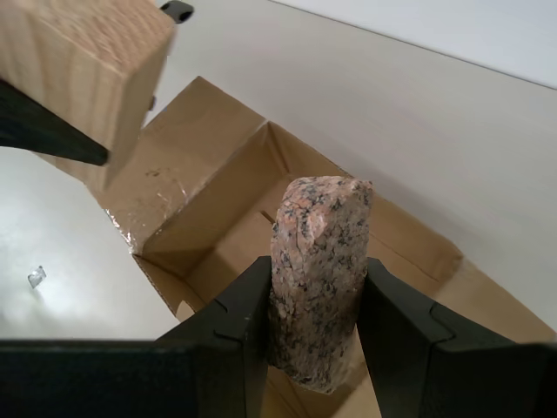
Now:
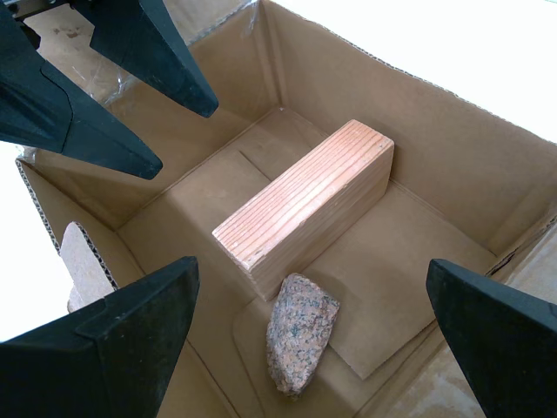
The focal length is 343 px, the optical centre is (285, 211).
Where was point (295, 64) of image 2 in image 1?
[296, 157]
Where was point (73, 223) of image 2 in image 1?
[183, 301]
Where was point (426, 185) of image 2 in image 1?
[389, 240]
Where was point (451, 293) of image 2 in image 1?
on the gripper
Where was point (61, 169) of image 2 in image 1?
[154, 252]
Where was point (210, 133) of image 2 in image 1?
[240, 205]
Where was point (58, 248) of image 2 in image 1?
[173, 312]
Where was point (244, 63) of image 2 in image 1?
[261, 159]
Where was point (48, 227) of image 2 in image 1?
[163, 299]
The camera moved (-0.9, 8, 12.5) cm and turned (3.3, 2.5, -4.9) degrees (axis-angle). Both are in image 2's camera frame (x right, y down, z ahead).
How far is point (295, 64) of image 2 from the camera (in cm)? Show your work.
Match in image 1: (296, 157)
Lens distortion: small
Without the rotation = (296, 157) rotated by (-3.3, -2.5, 4.9) degrees = (285, 178)
Disparity in y = 178 − 64 = 114 px
Pixels from centre = 178 − 211 = -33 px
Depth = (focal length × move down − pixels from centre × move ahead) ÷ disparity = (343 × 8 − (-33) × 12.5) ÷ 114 = (2744 − (-412.5)) ÷ 114 = 3156.5 ÷ 114 = 27.7 cm
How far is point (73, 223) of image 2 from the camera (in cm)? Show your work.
Match in image 1: (183, 301)
Lens distortion: small
Without the rotation = (183, 301) rotated by (-3.3, -2.5, 4.9) degrees = (156, 314)
Disparity in y = 314 − 223 = 91 px
Pixels from centre = 314 − 211 = 103 px
Depth = (focal length × move down − pixels from centre × move ahead) ÷ disparity = (343 × 8 − 103 × 12.5) ÷ 91 = (2744 − 1287.5) ÷ 91 = 1456.5 ÷ 91 = 16.0 cm
